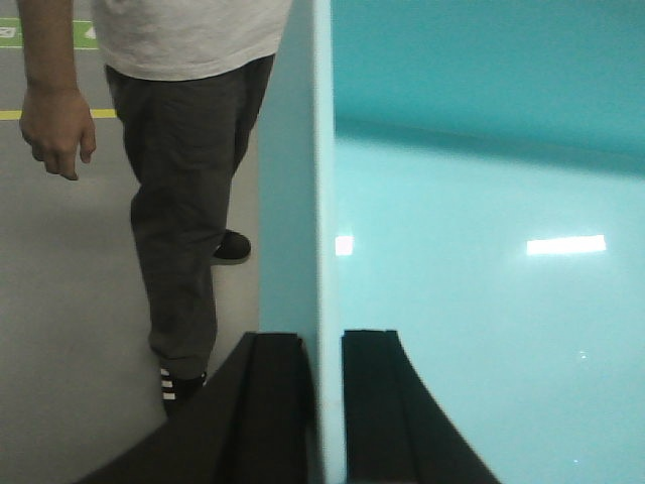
Input: ok so pixel (433, 188) and pixel (460, 444), which one is further away from the camera in this shot
Output: Pixel (433, 188)
Input: Depth reading at pixel (360, 159)?
Output: 25.0 cm
Input: Taking pixel (583, 136) as the closer one, how much farther is pixel (129, 339)?
Output: 101.9 cm
